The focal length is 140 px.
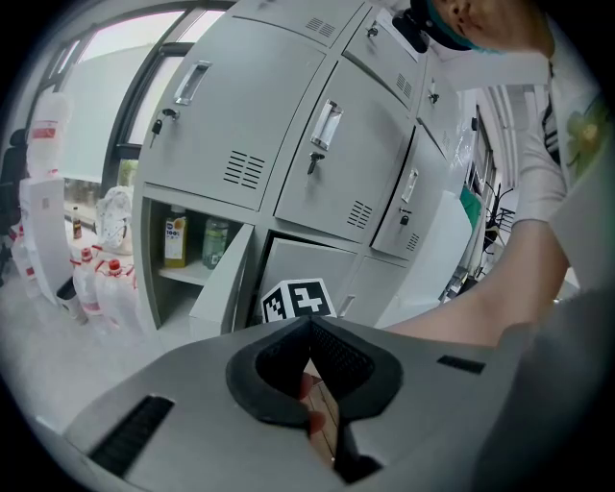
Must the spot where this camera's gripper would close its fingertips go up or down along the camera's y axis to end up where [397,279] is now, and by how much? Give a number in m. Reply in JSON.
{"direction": "down", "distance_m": 0.086}

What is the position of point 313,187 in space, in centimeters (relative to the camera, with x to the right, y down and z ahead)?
(1.1, -12.0, 29.0)

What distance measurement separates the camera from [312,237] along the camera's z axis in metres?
0.347

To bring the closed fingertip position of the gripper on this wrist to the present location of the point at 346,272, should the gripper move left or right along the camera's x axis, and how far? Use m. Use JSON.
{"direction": "right", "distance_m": 0.106}

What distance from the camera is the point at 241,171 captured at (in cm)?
24.9

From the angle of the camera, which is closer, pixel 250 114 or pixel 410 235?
pixel 250 114

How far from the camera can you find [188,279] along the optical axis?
33.9cm

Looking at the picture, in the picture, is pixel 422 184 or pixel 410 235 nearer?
pixel 422 184

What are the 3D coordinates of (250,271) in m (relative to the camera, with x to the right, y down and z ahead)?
(-0.139, 0.063, 0.330)

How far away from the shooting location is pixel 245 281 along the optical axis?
13.22 inches

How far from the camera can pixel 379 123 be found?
0.913 feet

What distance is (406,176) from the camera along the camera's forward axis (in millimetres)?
345

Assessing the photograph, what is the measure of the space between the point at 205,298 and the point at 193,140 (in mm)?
294

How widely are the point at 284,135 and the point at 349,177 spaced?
6.56 inches

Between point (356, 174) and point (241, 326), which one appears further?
point (241, 326)

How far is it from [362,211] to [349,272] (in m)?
0.184

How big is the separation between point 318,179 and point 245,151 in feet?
0.510

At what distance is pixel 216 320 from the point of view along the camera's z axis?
0.237ft

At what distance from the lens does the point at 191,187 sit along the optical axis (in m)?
0.226

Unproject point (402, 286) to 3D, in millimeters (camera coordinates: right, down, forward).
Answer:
(410, 183, 557)

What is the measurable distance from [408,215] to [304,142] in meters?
0.382

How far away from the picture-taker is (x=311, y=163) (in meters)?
0.243

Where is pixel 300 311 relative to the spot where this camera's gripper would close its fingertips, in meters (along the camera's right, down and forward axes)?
(-0.018, 0.026, 0.053)

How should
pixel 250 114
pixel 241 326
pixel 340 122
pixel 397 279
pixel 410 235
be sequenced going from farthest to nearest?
pixel 397 279, pixel 410 235, pixel 241 326, pixel 340 122, pixel 250 114

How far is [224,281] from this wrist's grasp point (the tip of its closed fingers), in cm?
8.1

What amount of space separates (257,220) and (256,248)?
0.064 metres

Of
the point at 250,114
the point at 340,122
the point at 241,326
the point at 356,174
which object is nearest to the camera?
the point at 250,114
